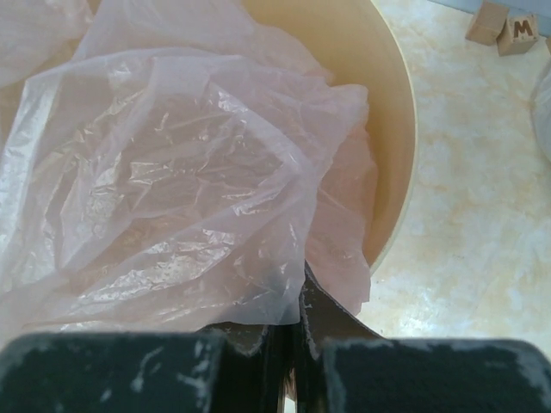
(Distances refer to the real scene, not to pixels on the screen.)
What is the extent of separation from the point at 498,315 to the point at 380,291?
130mm

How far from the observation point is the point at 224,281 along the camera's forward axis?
0.393ft

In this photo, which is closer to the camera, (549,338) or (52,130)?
(52,130)

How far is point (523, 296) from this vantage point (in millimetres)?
384

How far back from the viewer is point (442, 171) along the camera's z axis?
16.05 inches

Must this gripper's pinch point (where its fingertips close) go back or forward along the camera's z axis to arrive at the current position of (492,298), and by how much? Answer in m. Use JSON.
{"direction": "forward", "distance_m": 0.240}

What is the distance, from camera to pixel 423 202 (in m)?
0.408

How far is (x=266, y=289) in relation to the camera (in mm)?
105

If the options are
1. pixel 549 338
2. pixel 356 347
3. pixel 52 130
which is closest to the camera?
pixel 356 347

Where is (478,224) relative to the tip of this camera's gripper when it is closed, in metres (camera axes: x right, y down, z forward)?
(0.219, -0.002, 0.248)

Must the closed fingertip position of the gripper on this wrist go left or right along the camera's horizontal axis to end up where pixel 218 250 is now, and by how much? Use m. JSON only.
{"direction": "left", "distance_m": 0.024}

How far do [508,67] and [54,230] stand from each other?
0.467 meters

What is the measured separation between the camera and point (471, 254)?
39.6 cm

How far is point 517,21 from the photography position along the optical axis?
381 mm

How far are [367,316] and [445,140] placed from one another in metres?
0.217

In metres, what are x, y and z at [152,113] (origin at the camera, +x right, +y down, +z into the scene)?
(-0.045, -0.035, 0.142)

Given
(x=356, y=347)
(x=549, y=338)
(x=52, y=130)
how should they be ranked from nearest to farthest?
(x=356, y=347), (x=52, y=130), (x=549, y=338)

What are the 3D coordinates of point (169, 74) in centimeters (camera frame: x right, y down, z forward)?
(-3.9, -4.9, 14.0)

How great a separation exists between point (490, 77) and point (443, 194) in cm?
14.6

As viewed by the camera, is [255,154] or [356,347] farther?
[255,154]

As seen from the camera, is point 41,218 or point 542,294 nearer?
point 41,218

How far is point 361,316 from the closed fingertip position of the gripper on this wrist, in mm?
293

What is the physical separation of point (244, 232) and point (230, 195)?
18 millimetres

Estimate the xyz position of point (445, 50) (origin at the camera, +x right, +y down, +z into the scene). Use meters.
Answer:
(0.197, -0.181, 0.418)

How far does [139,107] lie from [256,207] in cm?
6.1

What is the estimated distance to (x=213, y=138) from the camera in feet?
0.460

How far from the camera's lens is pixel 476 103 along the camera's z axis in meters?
0.408
